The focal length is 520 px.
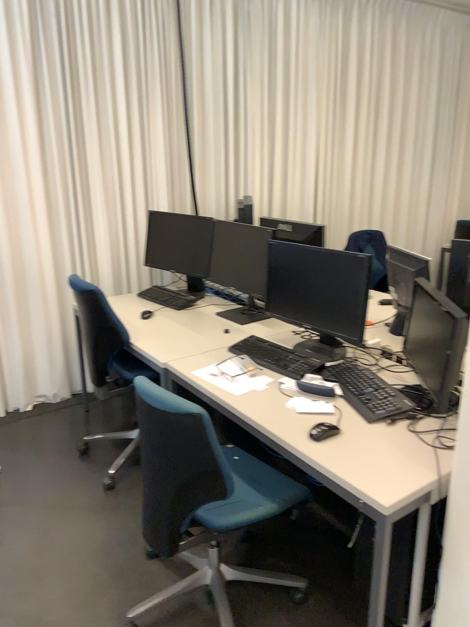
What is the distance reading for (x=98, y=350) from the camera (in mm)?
2518

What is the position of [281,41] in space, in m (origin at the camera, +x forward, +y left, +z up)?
(3.89, -0.36, 1.98)

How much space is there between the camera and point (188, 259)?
10.3ft

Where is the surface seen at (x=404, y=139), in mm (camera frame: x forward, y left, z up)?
(4887, -1595, 1567)

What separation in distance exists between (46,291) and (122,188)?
32.9 inches

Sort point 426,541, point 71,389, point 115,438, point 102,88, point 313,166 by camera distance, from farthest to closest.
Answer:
1. point 313,166
2. point 71,389
3. point 102,88
4. point 115,438
5. point 426,541

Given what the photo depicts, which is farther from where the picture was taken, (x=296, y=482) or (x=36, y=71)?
(x=36, y=71)

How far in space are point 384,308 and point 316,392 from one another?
105cm

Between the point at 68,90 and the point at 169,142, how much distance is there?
0.71 metres

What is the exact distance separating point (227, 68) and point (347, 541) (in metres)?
3.11

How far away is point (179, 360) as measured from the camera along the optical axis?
229 cm

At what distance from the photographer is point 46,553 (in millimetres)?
2164

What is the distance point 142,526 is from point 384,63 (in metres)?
4.30

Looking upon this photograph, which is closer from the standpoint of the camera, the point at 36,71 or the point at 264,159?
the point at 36,71

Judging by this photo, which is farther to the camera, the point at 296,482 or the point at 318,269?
the point at 318,269

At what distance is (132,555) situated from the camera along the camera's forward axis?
2154 mm

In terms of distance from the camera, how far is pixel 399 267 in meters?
2.51

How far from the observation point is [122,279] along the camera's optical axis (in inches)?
143

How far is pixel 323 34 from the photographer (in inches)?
161

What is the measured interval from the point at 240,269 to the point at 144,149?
50.3 inches

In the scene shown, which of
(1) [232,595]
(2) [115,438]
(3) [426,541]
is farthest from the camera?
(2) [115,438]

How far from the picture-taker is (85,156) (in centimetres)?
328

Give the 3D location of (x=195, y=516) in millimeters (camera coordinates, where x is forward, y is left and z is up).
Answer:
(1745, 128, -704)
